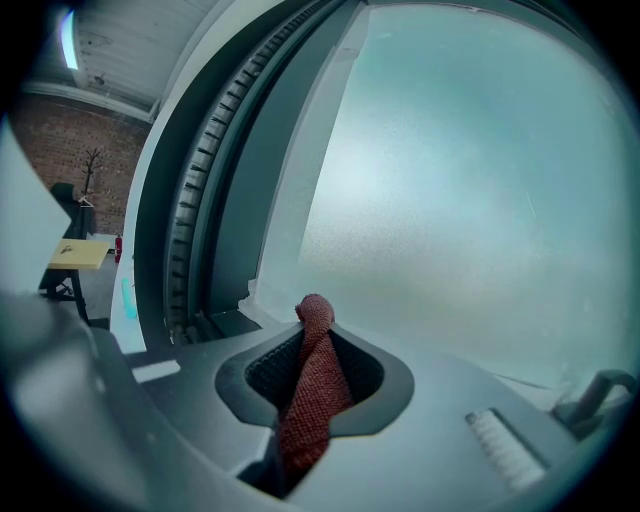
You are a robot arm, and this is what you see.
In this image, the depth of the red cloth located at <316, 312> is roughly 10 cm.
The point at <308, 211> is at a depth of 13 cm.
The depth of the point at <349, 215> is 11 cm.
Depth-wise, of the point at <223, 227> and the point at <417, 204>, the nearer is the point at <417, 204>.
The depth at the point at <299, 308> is 11 cm.
In camera coordinates, the point at <437, 357> has a depth of 8 cm.
The distance from the camera to the point at <226, 151> is 10 cm.
